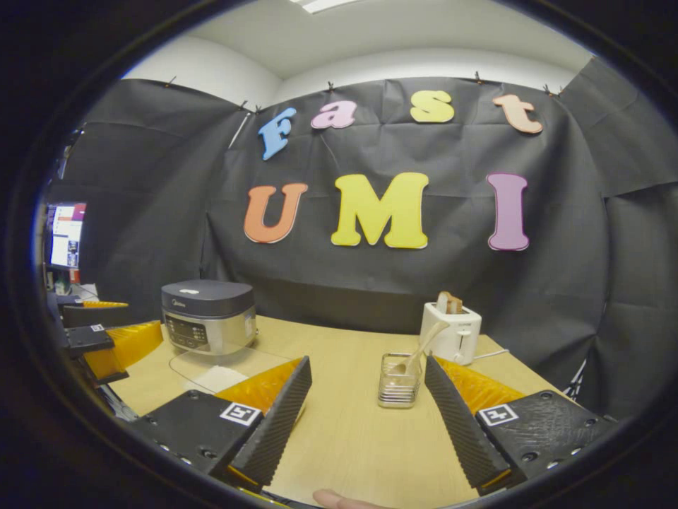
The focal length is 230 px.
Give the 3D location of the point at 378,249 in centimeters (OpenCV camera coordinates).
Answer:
(14.2, -2.4, 82.2)

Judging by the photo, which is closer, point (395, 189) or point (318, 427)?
point (318, 427)

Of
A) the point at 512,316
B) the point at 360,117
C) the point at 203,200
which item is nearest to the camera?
the point at 512,316

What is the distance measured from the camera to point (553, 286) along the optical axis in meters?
0.532

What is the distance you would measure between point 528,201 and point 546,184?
12.4cm

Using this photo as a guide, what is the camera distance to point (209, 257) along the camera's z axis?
1.143m

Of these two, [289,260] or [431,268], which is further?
[289,260]

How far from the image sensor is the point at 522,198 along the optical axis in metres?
0.607

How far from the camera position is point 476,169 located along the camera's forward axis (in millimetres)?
701

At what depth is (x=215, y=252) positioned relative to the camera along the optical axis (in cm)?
113.5

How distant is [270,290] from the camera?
0.978m

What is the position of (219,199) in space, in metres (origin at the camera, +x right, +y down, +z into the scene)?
(-0.668, -0.362, 1.150)

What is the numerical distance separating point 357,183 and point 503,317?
78.3 cm

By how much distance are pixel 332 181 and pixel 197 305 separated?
2.452ft

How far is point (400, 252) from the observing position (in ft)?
2.596

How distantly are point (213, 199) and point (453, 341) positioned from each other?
4.407 ft

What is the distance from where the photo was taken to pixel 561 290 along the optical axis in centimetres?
50.9

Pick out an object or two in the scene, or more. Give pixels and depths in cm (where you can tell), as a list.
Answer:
- wooden spoon (421, 347)
- rice cooker (208, 317): 43.2 cm
- wire chopstick holder (399, 381)
- white toaster (451, 333): 47.5 cm
